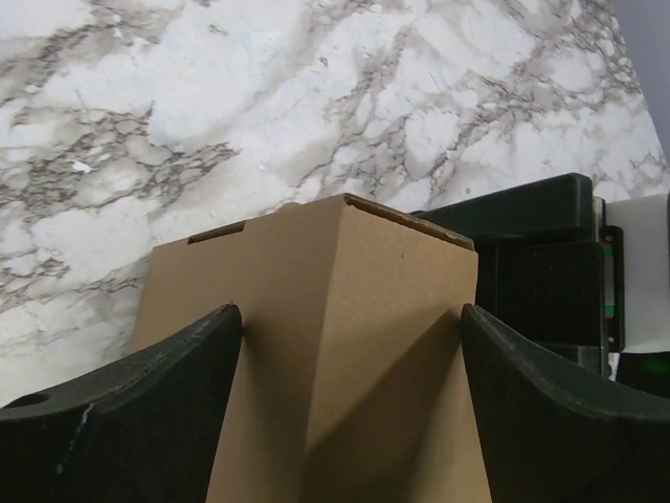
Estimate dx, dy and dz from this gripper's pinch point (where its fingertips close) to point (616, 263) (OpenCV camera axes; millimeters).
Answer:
(108, -16, 23)

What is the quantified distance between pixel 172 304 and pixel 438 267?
0.137m

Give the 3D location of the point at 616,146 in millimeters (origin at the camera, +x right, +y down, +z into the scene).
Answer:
(345, -130, 529)

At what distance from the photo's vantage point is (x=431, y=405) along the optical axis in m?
0.139

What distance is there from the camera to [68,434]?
6.6 centimetres

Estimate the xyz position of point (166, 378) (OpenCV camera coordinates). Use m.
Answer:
(-0.035, 0.026, 0.096)

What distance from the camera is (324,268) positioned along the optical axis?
130 mm

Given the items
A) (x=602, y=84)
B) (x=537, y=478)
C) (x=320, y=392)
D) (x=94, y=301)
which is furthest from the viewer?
(x=602, y=84)

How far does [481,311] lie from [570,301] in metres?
0.063

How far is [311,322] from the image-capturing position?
0.422 ft

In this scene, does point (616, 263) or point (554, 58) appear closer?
point (616, 263)

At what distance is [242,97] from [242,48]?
3.6 centimetres

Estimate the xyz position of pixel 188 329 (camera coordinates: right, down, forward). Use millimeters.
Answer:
(-38, 20, 121)

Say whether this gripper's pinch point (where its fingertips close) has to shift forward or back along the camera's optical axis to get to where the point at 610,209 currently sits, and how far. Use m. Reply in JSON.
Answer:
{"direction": "forward", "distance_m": 0.029}

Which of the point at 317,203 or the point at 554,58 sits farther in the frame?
the point at 554,58

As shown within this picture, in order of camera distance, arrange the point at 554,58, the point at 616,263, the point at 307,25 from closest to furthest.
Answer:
the point at 616,263 → the point at 307,25 → the point at 554,58

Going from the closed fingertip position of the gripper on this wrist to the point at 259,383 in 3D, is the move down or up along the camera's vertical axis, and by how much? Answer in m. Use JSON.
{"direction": "down", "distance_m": 0.020}

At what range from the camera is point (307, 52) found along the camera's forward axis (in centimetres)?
34.3

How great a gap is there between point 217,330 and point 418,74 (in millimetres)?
334

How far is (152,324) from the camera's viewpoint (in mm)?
242

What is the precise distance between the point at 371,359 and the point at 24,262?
21.2 centimetres

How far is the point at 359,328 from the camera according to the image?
0.129 metres

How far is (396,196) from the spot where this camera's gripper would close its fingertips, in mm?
231

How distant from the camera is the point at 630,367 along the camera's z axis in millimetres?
247

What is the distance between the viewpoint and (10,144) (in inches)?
9.97

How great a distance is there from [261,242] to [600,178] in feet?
1.592

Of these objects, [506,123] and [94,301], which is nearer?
[94,301]
